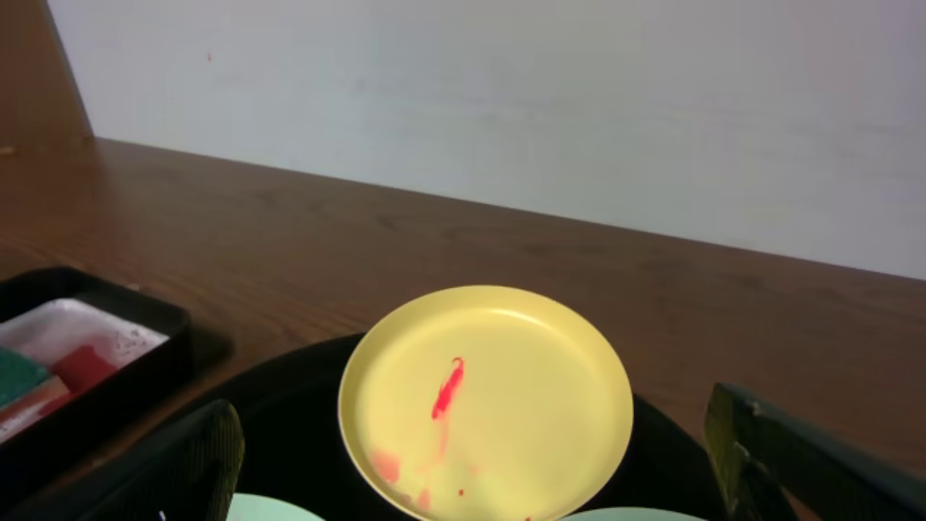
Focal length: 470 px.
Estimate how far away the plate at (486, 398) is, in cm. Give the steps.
True size ≈ 18.5 cm
Edge pixels: (339, 403), (631, 403)
Apparent size = 631 − 339 = 292 px
Distance = focal length × true size ÷ apparent size = 470 × 18.5 ÷ 292 = 29.8 cm
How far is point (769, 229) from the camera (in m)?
0.530
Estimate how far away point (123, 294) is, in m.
0.392
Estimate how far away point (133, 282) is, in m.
0.457
